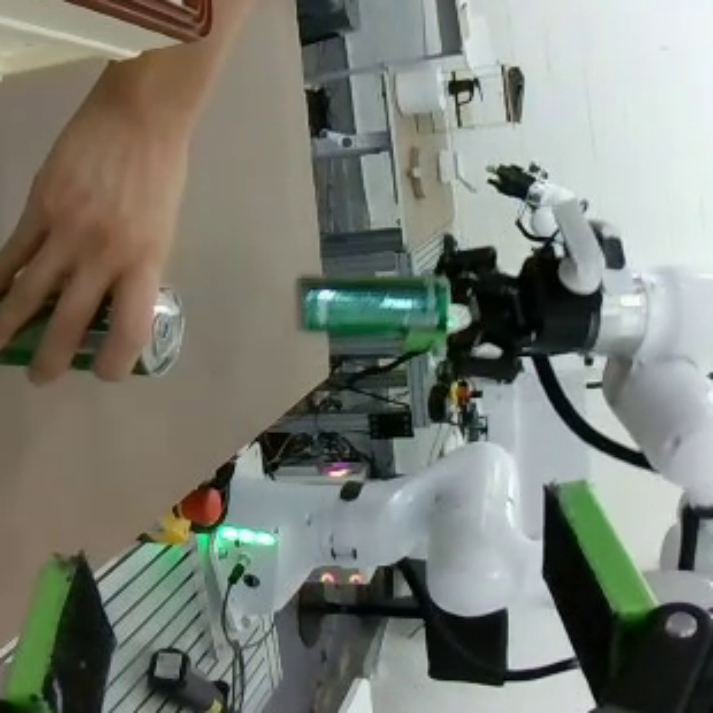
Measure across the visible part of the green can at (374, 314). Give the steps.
Physical size ≈ 5.1 cm
Endpoints: (374, 279), (374, 336)
Apparent size = 336 - 279 = 57 px
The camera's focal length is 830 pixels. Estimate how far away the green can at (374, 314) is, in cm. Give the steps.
Distance from the camera = focal length · physical size / apparent size = 830 · 5.1 / 57 = 74.3 cm
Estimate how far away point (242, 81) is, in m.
0.96
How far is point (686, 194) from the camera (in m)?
4.46
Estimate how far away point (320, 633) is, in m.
3.96
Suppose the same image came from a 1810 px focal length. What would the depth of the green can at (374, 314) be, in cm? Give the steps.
Distance from the camera = focal length · physical size / apparent size = 1810 · 5.1 / 57 = 161.9 cm
